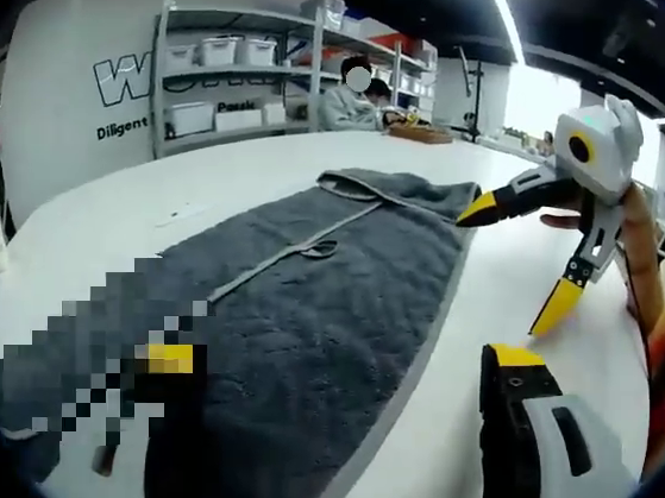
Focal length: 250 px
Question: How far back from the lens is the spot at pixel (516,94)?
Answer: I'd estimate 3.31 meters.

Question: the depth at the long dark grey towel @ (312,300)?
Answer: The long dark grey towel @ (312,300) sits about 0.18 meters away.

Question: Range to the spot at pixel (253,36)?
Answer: The spot at pixel (253,36) sits about 1.92 meters away.

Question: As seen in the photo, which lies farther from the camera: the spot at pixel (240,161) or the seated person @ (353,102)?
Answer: The seated person @ (353,102) is the more distant one.

